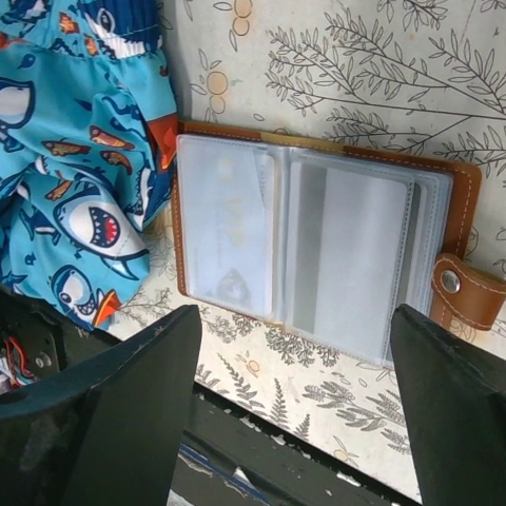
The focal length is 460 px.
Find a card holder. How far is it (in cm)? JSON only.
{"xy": [320, 226], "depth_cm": 20.6}
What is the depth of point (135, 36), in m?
0.204
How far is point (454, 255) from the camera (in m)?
0.180
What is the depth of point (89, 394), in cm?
7.6
